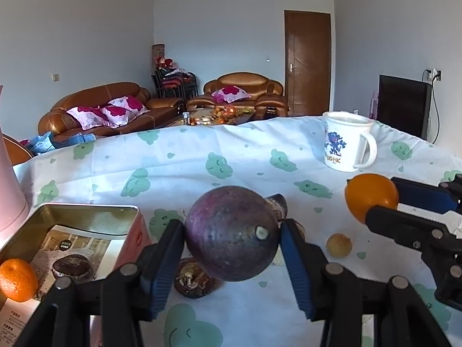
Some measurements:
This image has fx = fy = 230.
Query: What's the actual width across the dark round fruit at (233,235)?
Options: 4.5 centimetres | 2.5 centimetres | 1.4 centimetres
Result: 4.5 centimetres
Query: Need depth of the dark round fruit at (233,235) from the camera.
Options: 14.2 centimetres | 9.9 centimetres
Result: 9.9 centimetres
